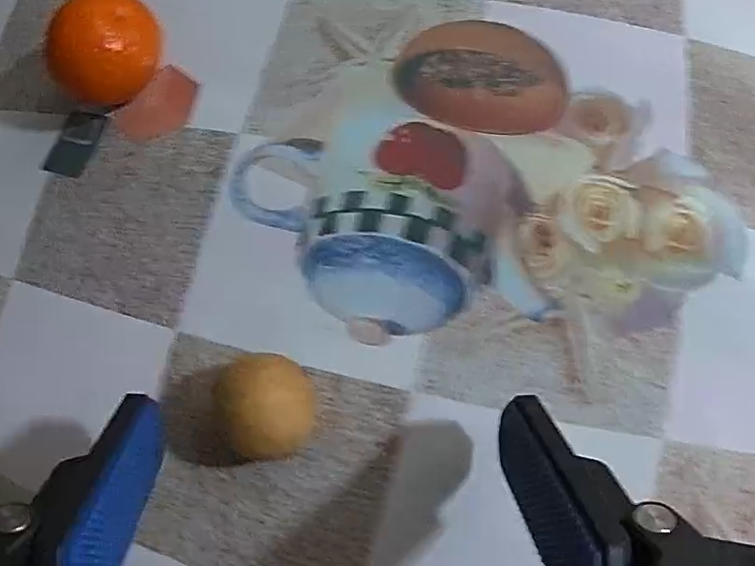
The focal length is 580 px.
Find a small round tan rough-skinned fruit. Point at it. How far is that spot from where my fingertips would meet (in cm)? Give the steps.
Where the fingertips would meet: pixel (330, 413), depth ≈ 12.9 cm
Small round tan rough-skinned fruit: pixel (263, 394), depth ≈ 12.2 cm
Ahead = object depth - fingertip depth = 12.2 - 12.9 = -0.7 cm
Right of the fingertips ≈ -1.5 cm
Down from the fingertips ≈ -0.6 cm
Distance = sqrt(ahead^2 + right^2 + down^2) = sqrt((-0.7)^2 + (-1.5)^2 + (-0.6)^2) = 1.8 cm
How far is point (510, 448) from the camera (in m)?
0.105
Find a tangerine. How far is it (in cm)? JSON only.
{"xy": [102, 48], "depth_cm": 15.7}
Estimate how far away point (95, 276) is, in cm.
16.5
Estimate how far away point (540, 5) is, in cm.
16.2
